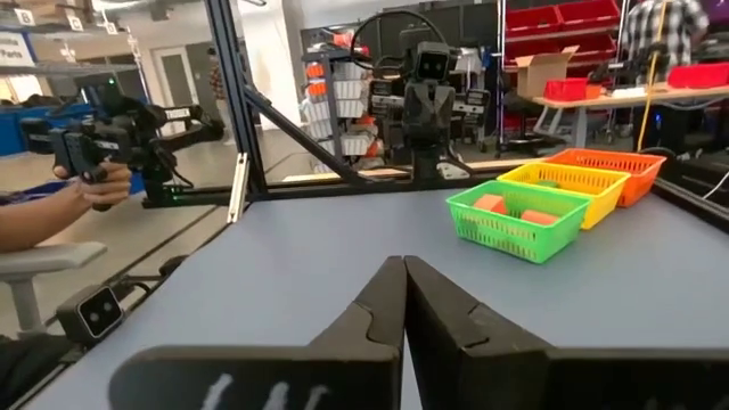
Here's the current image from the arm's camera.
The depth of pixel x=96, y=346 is 36.4 centimeters.
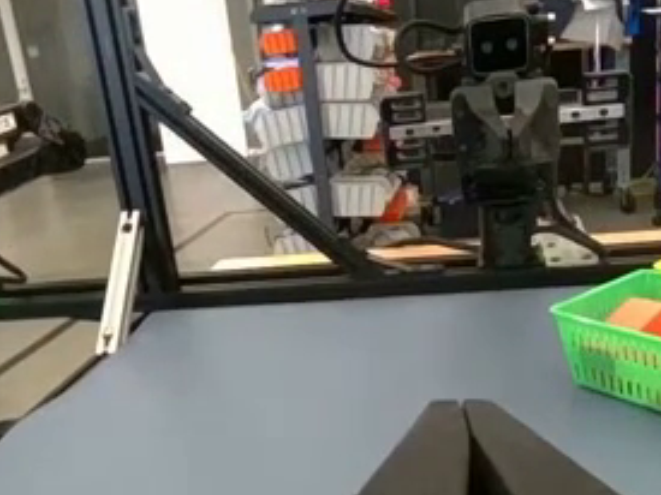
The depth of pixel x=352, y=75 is 269.4 centimeters.
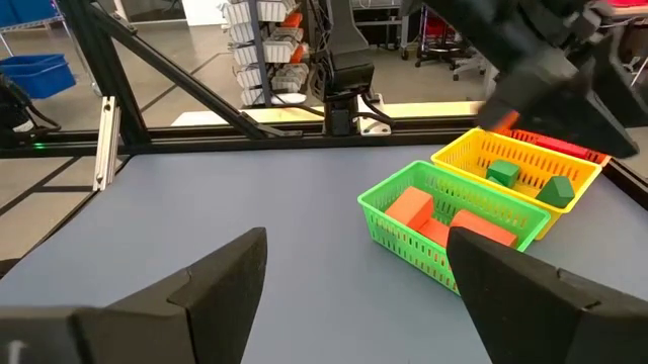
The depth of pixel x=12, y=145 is 56.2 centimeters.
